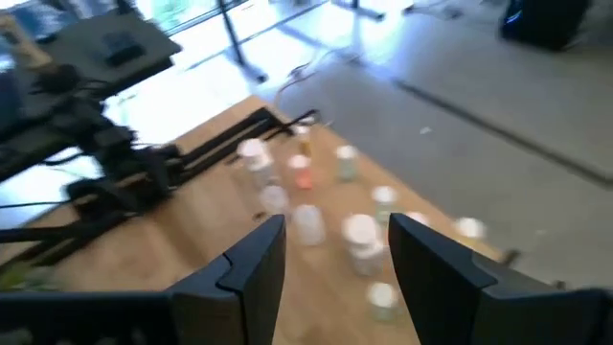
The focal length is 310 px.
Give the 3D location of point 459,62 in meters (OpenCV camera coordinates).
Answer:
(1.089, -0.823, 2.295)

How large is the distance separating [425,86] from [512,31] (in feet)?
3.048

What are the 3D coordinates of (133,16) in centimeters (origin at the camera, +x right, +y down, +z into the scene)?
(-66.3, -57.7, 113.2)

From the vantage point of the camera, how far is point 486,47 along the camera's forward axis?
237.9 cm

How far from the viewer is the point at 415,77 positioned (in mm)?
2261

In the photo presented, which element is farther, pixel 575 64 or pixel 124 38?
pixel 575 64

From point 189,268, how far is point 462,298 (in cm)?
63.4

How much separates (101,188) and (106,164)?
0.047m

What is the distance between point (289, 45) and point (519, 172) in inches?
82.25

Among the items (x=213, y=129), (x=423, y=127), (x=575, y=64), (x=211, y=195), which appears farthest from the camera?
(x=575, y=64)

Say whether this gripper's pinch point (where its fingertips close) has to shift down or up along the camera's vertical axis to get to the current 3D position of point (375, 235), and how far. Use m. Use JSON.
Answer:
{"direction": "down", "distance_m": 0.052}

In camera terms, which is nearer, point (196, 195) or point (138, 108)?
point (196, 195)

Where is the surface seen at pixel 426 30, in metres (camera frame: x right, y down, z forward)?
(0.976, -1.229, 2.647)

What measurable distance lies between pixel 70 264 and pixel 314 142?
58.6 centimetres

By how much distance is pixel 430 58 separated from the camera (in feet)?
7.810

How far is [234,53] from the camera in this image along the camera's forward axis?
2596 millimetres

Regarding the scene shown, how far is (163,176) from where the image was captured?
590 millimetres

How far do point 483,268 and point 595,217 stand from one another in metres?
1.854

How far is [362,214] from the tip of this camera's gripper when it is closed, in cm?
36.8

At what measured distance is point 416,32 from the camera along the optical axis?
2.648m

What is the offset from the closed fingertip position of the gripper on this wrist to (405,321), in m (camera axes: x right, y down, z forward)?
(0.100, 0.158, 0.257)

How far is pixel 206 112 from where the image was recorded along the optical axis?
2.295 meters

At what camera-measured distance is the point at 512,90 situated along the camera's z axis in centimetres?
202.9

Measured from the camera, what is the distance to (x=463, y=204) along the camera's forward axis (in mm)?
1548

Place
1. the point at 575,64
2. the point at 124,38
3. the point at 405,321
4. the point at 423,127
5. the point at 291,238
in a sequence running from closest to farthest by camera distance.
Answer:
the point at 405,321 < the point at 291,238 < the point at 124,38 < the point at 423,127 < the point at 575,64

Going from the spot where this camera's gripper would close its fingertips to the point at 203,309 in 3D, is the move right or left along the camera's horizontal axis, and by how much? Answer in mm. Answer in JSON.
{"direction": "left", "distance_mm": 26}

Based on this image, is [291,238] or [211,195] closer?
[291,238]
